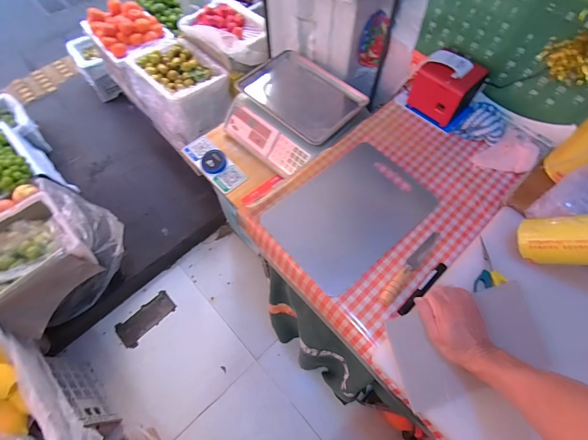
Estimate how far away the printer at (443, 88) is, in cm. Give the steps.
Edges: (463, 56), (423, 115)
Real span across the line of sight: about 17.8 cm
Apparent span = sqrt((463 - 423)^2 + (115 - 56)^2) = 71 px
Focal length: about 320 px
Depth = focal length * real span / apparent span = 320 * 17.8 / 71 = 80.2 cm
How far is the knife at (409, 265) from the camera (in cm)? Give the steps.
Edges: (437, 232), (381, 304)
Real span across the line of sight: about 18.2 cm
Apparent span = sqrt((437 - 381)^2 + (304 - 232)^2) = 91 px
Depth = focal length * real span / apparent span = 320 * 18.2 / 91 = 64.0 cm
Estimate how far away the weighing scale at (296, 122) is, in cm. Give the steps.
Edges: (245, 74), (334, 143)
Real span across the line of sight: about 34.2 cm
Apparent span = sqrt((334 - 245)^2 + (143 - 74)^2) = 113 px
Depth = focal length * real span / apparent span = 320 * 34.2 / 113 = 96.8 cm
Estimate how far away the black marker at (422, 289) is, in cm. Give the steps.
Edges: (444, 264), (399, 315)
Real span across the line of sight: about 13.1 cm
Apparent span = sqrt((444 - 399)^2 + (315 - 264)^2) = 68 px
Depth = focal length * real span / apparent span = 320 * 13.1 / 68 = 61.6 cm
